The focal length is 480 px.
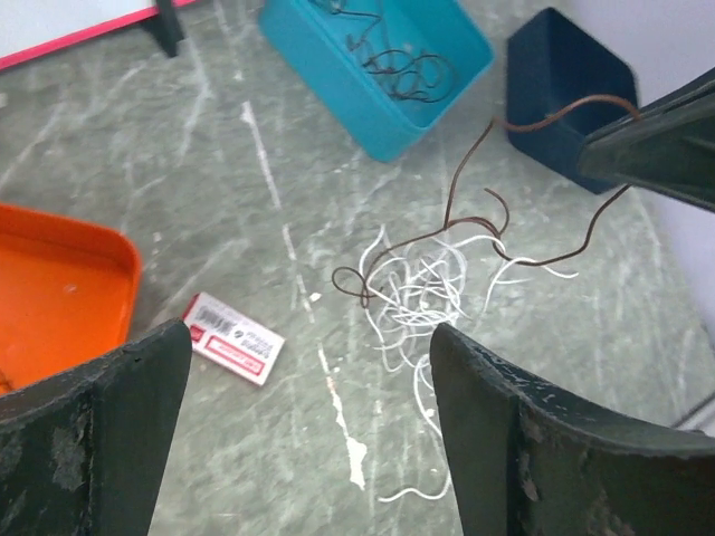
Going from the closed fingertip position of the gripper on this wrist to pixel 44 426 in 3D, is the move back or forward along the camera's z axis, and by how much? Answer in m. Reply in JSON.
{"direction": "back", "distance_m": 0.079}

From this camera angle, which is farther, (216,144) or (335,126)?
(335,126)

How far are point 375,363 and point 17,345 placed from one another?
0.255m

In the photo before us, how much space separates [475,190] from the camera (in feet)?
1.737

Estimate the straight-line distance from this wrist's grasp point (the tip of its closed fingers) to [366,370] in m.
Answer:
0.258

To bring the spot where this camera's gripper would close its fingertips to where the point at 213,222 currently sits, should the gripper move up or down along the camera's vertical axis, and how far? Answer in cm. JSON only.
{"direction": "up", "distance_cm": 5.3}

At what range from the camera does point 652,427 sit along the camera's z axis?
0.244 feet

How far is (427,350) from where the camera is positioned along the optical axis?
17.08 inches

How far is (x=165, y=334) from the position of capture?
0.124 meters

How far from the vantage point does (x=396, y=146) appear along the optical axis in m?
0.444

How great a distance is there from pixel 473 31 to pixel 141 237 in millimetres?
402

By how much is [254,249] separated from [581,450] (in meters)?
0.331

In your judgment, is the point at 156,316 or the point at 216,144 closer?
the point at 156,316

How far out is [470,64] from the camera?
1.765ft

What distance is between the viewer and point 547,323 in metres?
0.531

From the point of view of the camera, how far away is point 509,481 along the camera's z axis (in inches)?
3.37

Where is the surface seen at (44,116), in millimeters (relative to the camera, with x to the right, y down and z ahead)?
(-215, -104, 316)

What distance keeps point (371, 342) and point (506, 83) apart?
1.323ft

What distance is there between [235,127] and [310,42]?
0.100 metres

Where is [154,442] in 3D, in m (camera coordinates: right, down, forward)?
(-0.050, 0.043, 0.116)

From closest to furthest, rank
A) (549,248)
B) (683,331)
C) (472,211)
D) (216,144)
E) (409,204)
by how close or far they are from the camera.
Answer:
(216,144)
(409,204)
(472,211)
(549,248)
(683,331)

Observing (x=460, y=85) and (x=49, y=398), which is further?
(x=460, y=85)

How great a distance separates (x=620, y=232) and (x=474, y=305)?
0.308 m

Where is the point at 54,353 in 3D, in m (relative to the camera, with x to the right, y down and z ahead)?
(-0.185, 0.052, 0.281)

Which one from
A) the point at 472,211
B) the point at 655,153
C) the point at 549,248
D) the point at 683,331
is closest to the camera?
the point at 655,153

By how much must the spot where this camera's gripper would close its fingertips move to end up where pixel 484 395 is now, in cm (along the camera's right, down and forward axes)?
(4.1, 0.7, -5.0)

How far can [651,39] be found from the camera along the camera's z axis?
2.450 feet
